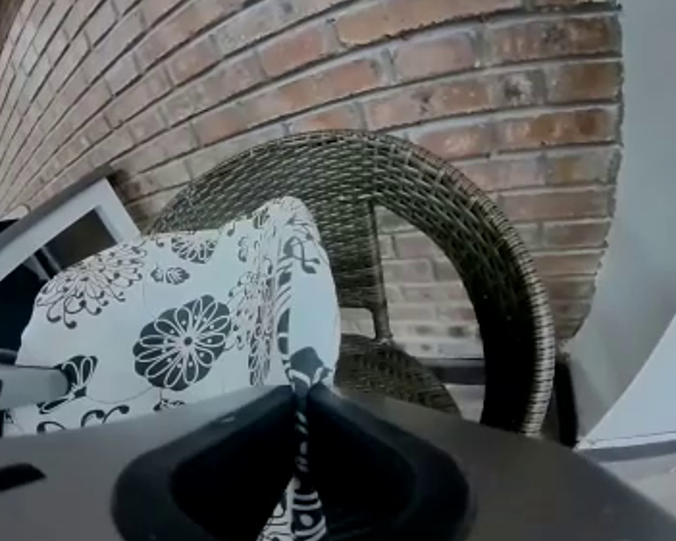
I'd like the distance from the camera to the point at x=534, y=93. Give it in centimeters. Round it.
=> Estimated at 27cm.
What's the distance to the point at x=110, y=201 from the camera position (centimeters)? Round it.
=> The depth is 58cm.
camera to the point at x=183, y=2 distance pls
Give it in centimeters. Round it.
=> About 27cm.
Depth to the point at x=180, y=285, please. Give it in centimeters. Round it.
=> Its depth is about 23cm.
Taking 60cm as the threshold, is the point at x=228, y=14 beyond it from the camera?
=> no
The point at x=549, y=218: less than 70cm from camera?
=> yes
